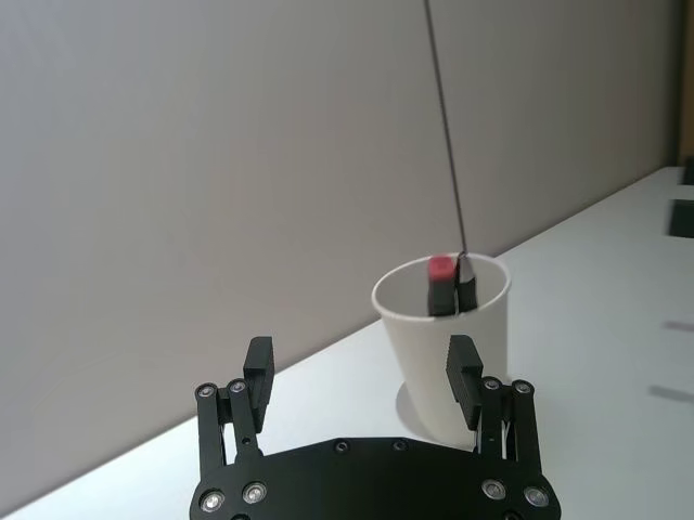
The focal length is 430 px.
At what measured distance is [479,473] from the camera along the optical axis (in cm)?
10.6

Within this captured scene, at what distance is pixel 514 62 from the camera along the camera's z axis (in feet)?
1.61

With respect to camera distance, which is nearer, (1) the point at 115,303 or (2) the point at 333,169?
(1) the point at 115,303

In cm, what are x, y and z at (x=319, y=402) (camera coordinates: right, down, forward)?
(-2.3, 12.3, 37.3)

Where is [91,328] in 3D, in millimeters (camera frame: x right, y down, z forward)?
(-204, 54, 340)

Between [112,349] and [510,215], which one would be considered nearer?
[112,349]

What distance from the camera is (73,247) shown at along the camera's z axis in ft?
1.05

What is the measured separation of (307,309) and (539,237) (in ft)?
1.07

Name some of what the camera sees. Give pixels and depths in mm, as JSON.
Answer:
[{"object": "pen holder", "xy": [423, 348], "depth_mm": 253}]

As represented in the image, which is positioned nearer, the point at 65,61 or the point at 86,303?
the point at 65,61

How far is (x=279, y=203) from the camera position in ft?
1.29

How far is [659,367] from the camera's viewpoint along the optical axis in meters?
0.31

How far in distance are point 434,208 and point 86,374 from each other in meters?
0.38

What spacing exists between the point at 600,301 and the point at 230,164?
36.1cm

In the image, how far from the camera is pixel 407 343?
26.0 centimetres

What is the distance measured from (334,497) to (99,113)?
1.047 ft

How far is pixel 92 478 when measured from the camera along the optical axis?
1.159 feet

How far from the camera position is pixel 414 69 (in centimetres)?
43.0
